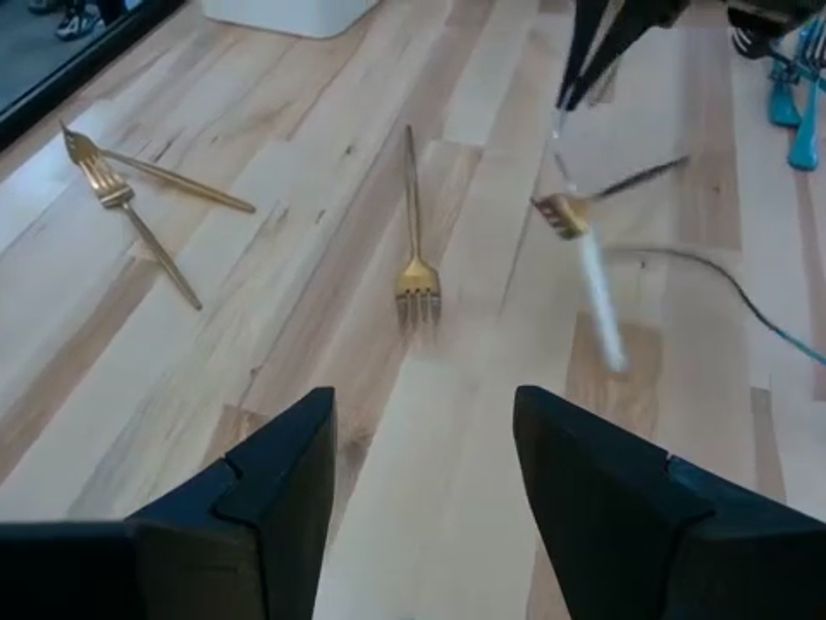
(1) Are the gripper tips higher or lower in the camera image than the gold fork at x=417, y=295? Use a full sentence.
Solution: The gripper tips are lower in the camera image.
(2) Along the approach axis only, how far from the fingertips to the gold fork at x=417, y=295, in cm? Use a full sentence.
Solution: The along-axis distance from the fingertips to the gold fork at x=417, y=295 works out to 23.3cm.
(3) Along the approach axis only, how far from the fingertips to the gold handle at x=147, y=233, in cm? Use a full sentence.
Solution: The along-axis distance from the fingertips to the gold handle at x=147, y=233 works out to 29.8cm.
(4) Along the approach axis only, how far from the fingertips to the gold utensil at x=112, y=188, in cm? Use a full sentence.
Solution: The along-axis distance from the fingertips to the gold utensil at x=112, y=188 works out to 34.8cm.
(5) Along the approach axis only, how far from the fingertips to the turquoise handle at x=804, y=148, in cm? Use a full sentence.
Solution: The along-axis distance from the fingertips to the turquoise handle at x=804, y=148 works out to 32.1cm.
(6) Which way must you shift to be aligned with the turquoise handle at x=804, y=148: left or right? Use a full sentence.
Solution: To bring the tool in line with the turquoise handle at x=804, y=148, nudge it right.
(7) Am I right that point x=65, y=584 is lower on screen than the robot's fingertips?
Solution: Yes.
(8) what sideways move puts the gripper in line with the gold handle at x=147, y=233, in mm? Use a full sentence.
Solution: The lateral shift required before the jaws line up with the gold handle at x=147, y=233 is 175mm left.
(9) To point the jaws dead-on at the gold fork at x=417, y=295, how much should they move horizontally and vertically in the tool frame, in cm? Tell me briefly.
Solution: Move the gripper 1.5cm right and 5.1cm down.
